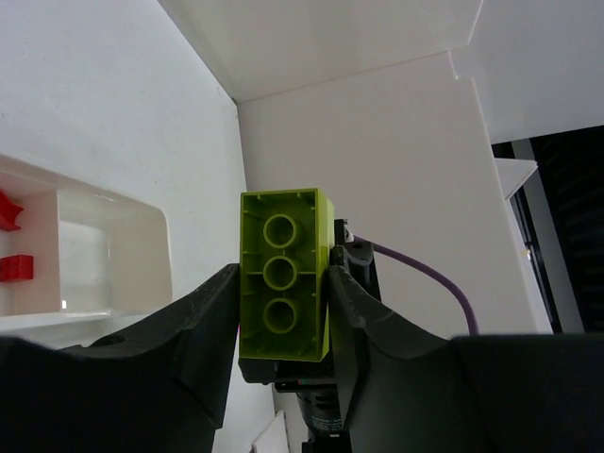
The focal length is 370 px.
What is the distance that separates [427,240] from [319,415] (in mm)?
566

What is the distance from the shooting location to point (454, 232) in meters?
0.764

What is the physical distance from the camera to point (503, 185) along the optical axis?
4.779 feet

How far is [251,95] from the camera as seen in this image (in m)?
0.891

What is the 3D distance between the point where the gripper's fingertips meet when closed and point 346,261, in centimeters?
6.1

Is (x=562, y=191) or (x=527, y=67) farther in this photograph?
(x=562, y=191)

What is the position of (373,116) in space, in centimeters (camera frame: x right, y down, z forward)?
(15.8, -26.3, 84.0)

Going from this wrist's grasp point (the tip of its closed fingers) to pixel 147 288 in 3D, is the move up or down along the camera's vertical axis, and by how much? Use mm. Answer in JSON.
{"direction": "down", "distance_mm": 36}

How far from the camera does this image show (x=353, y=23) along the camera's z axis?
0.701 m

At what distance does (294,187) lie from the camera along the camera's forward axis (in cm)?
85.3

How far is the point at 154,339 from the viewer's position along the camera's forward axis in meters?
0.074

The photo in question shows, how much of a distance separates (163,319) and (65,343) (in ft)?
0.840

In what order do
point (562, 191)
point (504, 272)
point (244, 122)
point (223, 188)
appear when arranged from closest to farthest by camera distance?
point (223, 188)
point (504, 272)
point (244, 122)
point (562, 191)

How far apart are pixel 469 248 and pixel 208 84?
61.4cm

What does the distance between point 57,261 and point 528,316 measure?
77.6cm

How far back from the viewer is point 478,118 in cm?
79.0

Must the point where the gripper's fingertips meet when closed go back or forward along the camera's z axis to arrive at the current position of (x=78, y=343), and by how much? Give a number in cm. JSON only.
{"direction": "forward", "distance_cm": 14.6}

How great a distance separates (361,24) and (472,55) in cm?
32.4

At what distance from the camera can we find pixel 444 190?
2.565ft

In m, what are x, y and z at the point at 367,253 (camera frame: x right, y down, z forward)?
(0.043, 0.015, 0.253)

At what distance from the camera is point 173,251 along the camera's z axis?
1.530 feet

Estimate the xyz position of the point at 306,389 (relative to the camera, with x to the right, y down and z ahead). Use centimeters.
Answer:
(0.1, 9.5, 22.3)

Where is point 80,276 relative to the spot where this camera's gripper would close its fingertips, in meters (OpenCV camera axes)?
(-0.182, 0.021, 0.159)

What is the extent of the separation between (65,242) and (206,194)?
31.1 centimetres

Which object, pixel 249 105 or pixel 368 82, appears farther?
pixel 249 105

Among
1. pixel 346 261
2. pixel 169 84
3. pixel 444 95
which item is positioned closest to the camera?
pixel 346 261

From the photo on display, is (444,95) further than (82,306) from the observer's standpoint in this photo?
Yes
